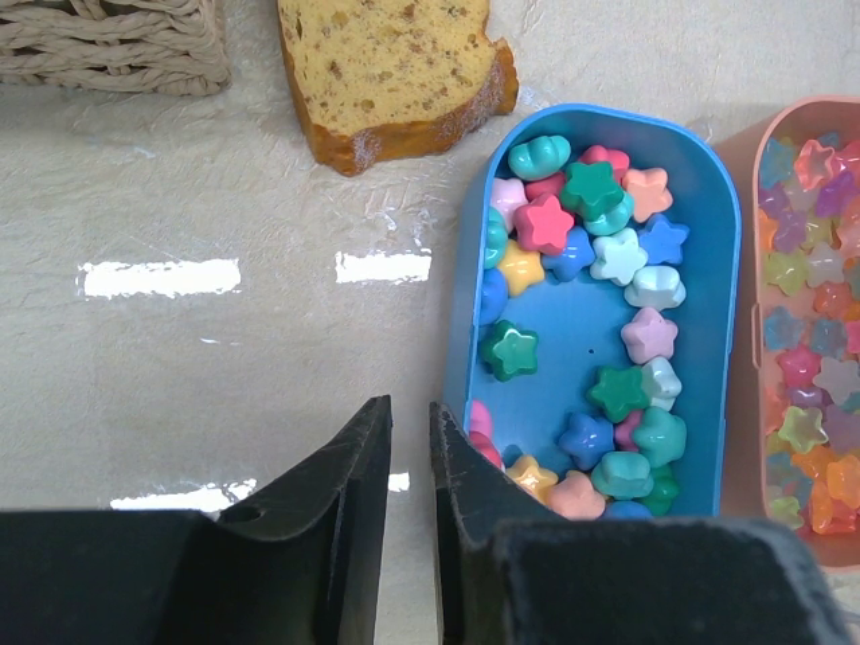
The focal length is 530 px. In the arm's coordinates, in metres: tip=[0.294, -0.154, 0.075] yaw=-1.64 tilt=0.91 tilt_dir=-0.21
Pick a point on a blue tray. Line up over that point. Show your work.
Blue tray: pixel (578, 316)
Spot straight below the gripper: (387, 396)
Offset right in the picture ≈ 0.080 m
Offset up in the picture ≈ 0.033 m
Picture right, in the arm's axes = (cos(yaw), sin(yaw)) = (cos(-1.64), sin(-1.64)) = (-0.069, -0.998)
Picture up, in the arm's axes = (-sin(yaw), cos(yaw)) = (0.998, -0.069)
Move = offset right × picture right + offset up × picture up = 0.080 × (-0.069, -0.998) + 0.033 × (0.998, -0.069) = (0.027, -0.082) m
Goal = tip + move = (0.294, -0.154) + (0.027, -0.082) = (0.321, -0.236) m
Distance to move = √(0.027² + (-0.082)²) = 0.086 m
Lined up before moving (within 0.02 m)? 0.086 ≥ 0.02, so no
